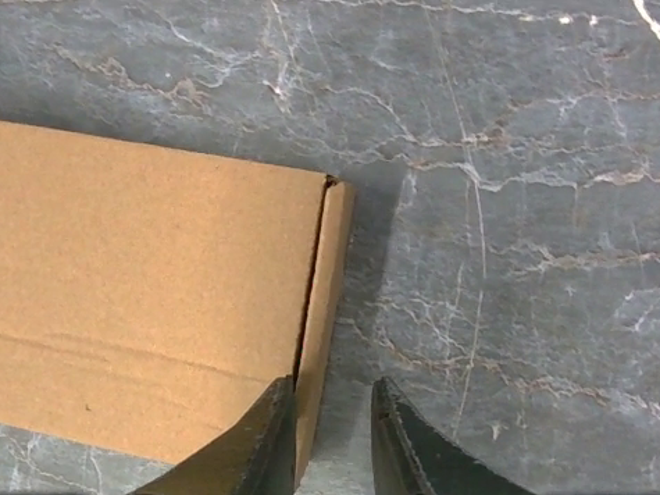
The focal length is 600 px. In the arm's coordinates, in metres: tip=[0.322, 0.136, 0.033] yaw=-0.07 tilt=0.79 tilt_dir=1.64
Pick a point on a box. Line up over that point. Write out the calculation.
Box: at (102, 274)
Spot straight below the gripper: (346, 368)
Gap right in the picture ≈ -0.061 m
Gap up in the picture ≈ 0.029 m
Picture right, in the arm's axes = (cos(yaw), sin(yaw)) = (cos(-0.07), sin(-0.07)) = (0.998, -0.070)
Picture up, in the arm's axes = (-sin(yaw), cos(yaw)) = (0.070, 0.998)
Move = gap right × picture right + gap up × picture up = -0.061 × (0.998, -0.070) + 0.029 × (0.070, 0.998) = (-0.059, 0.033) m
Target = tip + move = (0.322, 0.136) + (-0.059, 0.033) = (0.263, 0.169) m
Distance to move = √((-0.059)² + 0.033²) = 0.068 m
Lined up already (within 0.02 m)? 0.068 ≥ 0.02, so no
